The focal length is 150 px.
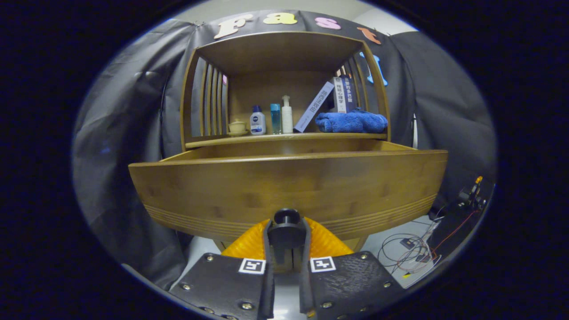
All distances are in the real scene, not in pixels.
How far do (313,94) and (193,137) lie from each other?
55.7 cm

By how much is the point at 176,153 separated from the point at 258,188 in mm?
695

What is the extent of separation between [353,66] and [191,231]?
69.6 centimetres

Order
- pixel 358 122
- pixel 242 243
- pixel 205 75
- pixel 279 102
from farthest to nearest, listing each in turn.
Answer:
1. pixel 279 102
2. pixel 205 75
3. pixel 358 122
4. pixel 242 243

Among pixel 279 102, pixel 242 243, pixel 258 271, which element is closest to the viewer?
pixel 258 271

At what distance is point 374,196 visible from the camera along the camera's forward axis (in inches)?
5.79

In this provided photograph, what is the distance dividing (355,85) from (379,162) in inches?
18.02

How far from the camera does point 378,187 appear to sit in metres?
0.144

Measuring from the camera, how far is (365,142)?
1.160ft

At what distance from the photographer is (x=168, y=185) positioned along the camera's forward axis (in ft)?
0.447

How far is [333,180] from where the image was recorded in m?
0.140

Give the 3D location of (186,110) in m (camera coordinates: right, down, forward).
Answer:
(-0.273, -0.174, 0.296)

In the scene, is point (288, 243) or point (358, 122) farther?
point (358, 122)

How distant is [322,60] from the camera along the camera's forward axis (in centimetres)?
45.0

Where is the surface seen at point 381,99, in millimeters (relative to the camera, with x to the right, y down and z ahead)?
(254, -207, 294)

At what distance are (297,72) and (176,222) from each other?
776mm

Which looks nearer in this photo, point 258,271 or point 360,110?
point 258,271

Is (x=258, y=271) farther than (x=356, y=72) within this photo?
No

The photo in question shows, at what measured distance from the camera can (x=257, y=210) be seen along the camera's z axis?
0.481ft

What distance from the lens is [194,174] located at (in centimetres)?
13.3

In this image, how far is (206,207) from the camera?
144 mm

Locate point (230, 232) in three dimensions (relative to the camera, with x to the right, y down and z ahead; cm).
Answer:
(-7.1, 9.5, 15.2)

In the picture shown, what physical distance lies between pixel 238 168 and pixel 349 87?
0.537 m
